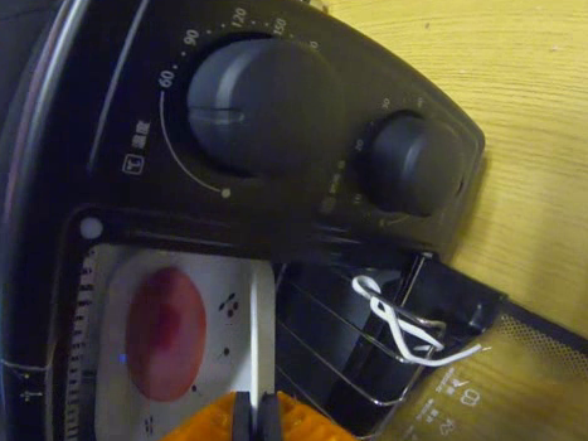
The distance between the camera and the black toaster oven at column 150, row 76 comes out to eight centimetres.
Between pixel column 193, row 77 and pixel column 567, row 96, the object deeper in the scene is pixel column 567, row 96.
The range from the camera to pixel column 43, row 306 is eight centimetres.
